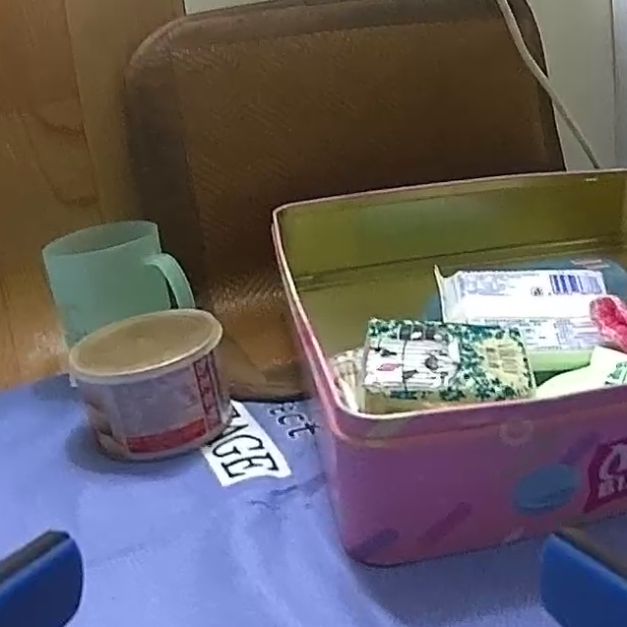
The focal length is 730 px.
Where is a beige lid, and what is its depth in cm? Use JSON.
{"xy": [146, 341], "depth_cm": 39.6}
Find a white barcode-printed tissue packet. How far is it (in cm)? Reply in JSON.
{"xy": [521, 294], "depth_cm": 39.4}
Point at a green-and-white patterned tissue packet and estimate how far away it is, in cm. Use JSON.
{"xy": [447, 366], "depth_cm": 32.3}
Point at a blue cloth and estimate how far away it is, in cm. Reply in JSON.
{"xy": [156, 558], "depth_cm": 30.5}
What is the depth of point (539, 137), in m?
0.610
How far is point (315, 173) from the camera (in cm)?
54.7
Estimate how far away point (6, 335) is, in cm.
52.9
